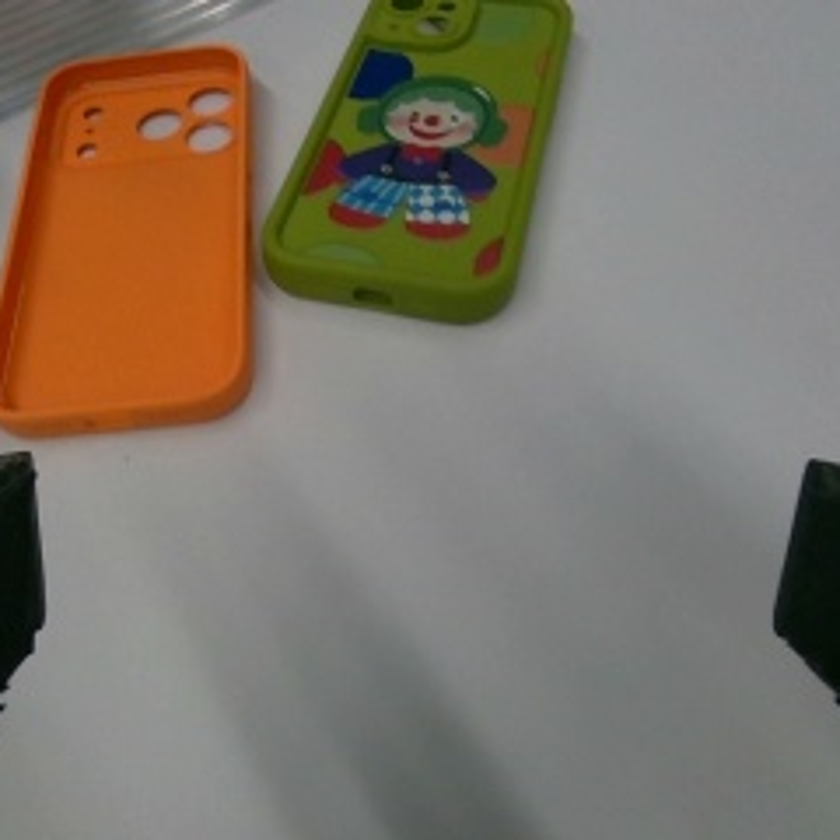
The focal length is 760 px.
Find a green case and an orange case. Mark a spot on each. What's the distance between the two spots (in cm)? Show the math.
Green case: pixel (397, 225), depth ≈ 22.4 cm
Orange case: pixel (117, 334), depth ≈ 22.5 cm
Offset across the image ≈ 8.8 cm
Depth offset = 22.5 − 22.4 = 0.1 cm
Total distance = √(offset across the image² + depth offset²) = √(8.8² + 0.1²) = 8.8 cm
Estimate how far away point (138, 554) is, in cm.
19.0
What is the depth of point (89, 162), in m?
0.267
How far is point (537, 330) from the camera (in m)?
0.213
